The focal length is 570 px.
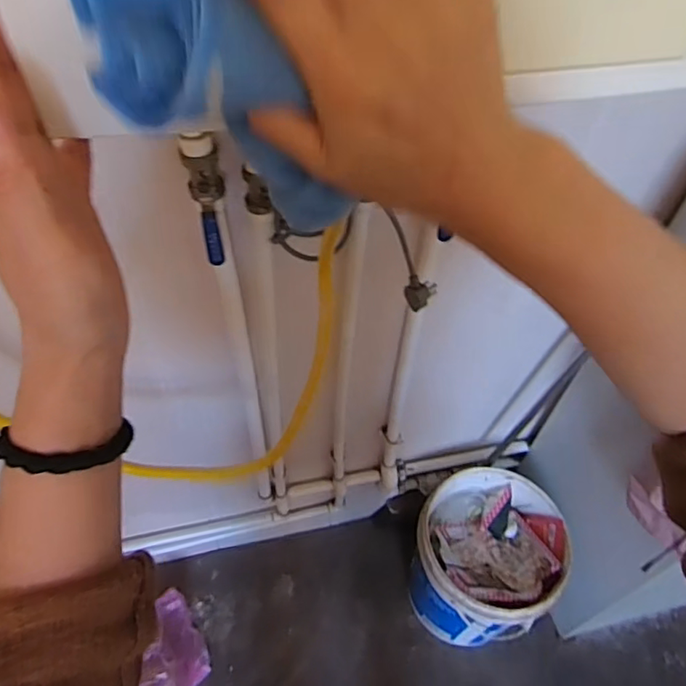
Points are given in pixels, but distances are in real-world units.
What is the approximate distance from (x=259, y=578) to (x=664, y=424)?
1.332m

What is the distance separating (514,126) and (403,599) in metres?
1.376

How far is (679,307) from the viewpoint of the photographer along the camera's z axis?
0.827 ft

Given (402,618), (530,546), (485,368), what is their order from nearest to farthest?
(485,368) < (530,546) < (402,618)

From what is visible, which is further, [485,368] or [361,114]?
[485,368]

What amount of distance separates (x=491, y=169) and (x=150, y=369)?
0.896 m

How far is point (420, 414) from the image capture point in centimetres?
119.5

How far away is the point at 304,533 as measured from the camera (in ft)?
4.835

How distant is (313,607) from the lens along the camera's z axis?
1386 millimetres

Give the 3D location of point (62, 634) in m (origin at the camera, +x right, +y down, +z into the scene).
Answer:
(-0.118, 0.123, 0.238)

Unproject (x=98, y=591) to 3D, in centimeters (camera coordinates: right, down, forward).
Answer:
(-11.0, 11.1, 25.4)

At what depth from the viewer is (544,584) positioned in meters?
1.142

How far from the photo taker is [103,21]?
0.188 meters

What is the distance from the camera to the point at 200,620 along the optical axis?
4.420 feet

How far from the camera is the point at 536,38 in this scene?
23.4 centimetres

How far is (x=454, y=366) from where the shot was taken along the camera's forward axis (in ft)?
3.645

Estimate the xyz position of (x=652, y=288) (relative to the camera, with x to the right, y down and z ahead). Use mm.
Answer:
(136, -24, 248)

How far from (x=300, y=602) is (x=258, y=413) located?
68.2 centimetres

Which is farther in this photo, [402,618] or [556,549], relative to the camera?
[402,618]

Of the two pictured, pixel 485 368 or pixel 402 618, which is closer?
pixel 485 368

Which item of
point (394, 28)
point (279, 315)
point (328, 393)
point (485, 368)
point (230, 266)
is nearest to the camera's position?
point (394, 28)

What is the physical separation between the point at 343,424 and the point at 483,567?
43.0 cm

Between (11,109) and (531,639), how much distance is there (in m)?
1.533
